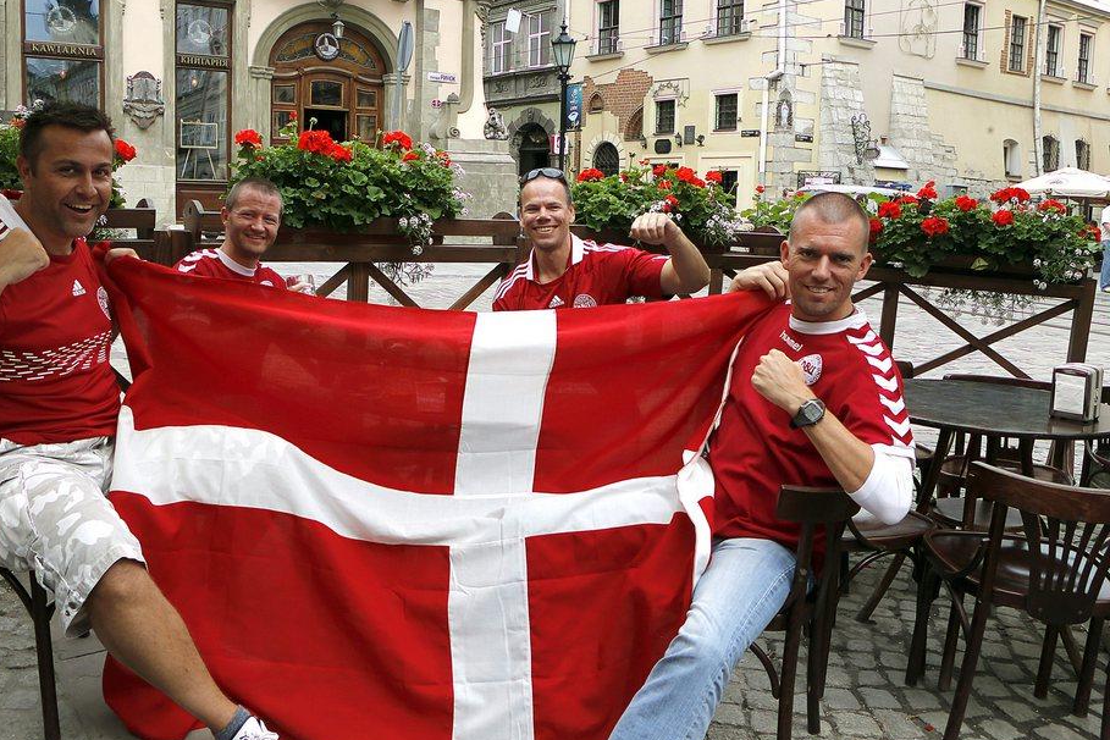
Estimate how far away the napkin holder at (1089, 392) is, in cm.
387.0
